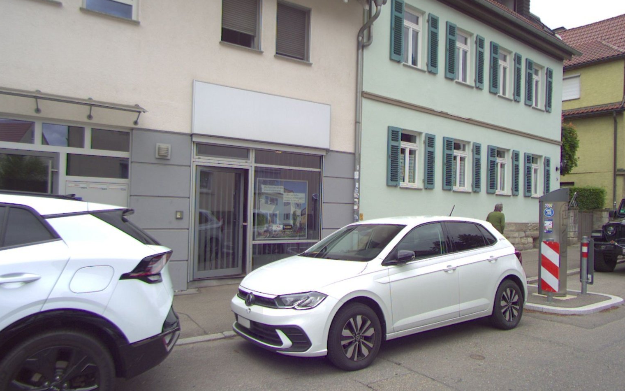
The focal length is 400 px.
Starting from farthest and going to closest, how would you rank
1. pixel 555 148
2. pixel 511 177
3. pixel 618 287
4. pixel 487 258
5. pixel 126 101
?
pixel 555 148, pixel 511 177, pixel 618 287, pixel 126 101, pixel 487 258

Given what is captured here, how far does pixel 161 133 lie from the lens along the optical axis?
23.1ft

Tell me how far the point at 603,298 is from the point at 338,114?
19.0 ft

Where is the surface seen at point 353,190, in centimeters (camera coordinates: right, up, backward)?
(93, 11, -923)

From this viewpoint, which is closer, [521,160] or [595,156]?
[521,160]

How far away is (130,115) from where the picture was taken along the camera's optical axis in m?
6.80

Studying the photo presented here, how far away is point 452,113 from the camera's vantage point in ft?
37.7

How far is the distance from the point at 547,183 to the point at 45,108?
1558 cm

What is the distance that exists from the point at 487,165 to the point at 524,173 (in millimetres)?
2234

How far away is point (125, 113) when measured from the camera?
6751 mm

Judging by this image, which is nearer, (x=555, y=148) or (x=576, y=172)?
(x=555, y=148)

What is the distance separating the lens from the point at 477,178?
1232 centimetres

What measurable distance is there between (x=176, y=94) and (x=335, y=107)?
11.4 ft

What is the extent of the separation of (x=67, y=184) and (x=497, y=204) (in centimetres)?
1184

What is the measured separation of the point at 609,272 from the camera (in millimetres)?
9714

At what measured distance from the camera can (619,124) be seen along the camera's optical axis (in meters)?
20.4

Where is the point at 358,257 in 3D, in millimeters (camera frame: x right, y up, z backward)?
(468, -605, -4134)

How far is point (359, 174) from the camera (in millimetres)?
9397

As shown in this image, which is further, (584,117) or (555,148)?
(584,117)

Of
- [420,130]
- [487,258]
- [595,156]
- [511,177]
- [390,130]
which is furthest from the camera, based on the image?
[595,156]

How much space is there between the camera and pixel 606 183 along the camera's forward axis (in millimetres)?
20564

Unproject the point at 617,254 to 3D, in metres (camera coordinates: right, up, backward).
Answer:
(7.54, -1.39, -10.20)

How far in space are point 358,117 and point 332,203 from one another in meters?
2.05
